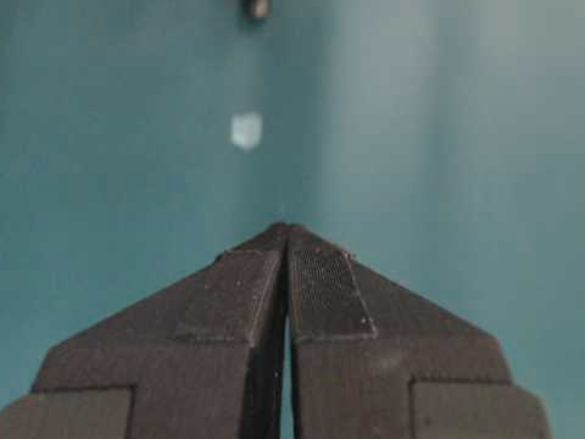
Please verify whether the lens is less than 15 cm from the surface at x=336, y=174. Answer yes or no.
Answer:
No
